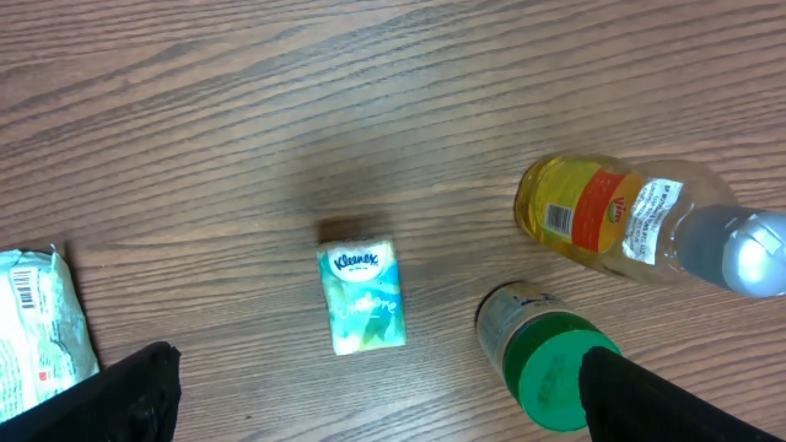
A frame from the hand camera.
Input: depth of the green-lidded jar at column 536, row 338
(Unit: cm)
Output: ~22.8 cm
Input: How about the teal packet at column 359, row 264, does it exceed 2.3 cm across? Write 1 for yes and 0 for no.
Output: 1
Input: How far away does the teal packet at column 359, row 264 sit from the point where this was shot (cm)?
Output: ~26.3 cm
